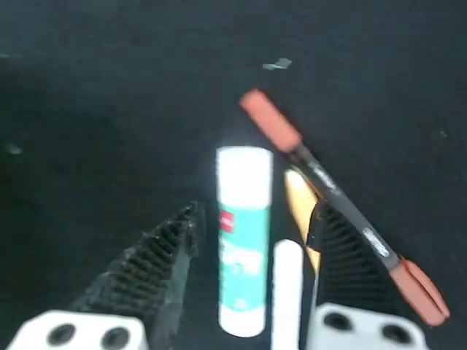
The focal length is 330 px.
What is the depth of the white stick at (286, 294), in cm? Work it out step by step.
Physical span ≈ 1.5 cm
Endpoints: (272, 294), (302, 295)
Apparent span = √((302 - 272)² + (295 - 294)²) = 30 px
Distance from the camera = focal length · physical span / apparent span = 330 · 1.5 / 30 = 16.5 cm
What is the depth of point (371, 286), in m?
0.088
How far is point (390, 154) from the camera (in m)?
0.146
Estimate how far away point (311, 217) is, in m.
0.123
